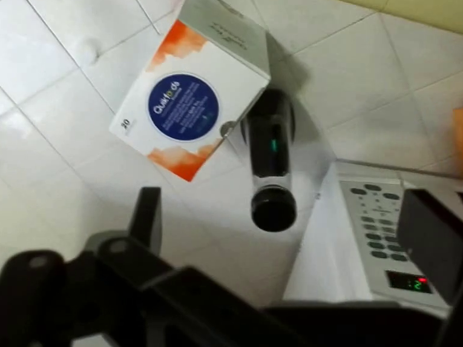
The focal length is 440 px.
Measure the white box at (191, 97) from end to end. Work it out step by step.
Real size ≈ 17.5 cm
Endpoints: (153, 161), (241, 14)
Size in the image = √((241 − 153)² + (161 − 14)²) = 171 px
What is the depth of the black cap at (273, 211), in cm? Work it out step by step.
Real size ≈ 4.0 cm
Endpoints: (273, 186), (273, 231)
Size in the image = 231 − 186 = 45 px
Distance = focal length × real size ÷ size in the image = 440 × 4.0 ÷ 45 = 39.1 cm
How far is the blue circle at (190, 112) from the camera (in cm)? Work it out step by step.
Real size ≈ 6.4 cm
Endpoints: (153, 87), (212, 127)
Size in the image = √((212 − 153)² + (127 − 87)²) = 71 px
Distance = focal length × real size ÷ size in the image = 440 × 6.4 ÷ 71 = 39.7 cm
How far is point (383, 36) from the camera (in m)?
0.478
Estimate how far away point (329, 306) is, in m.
0.096
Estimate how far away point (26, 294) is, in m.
0.095
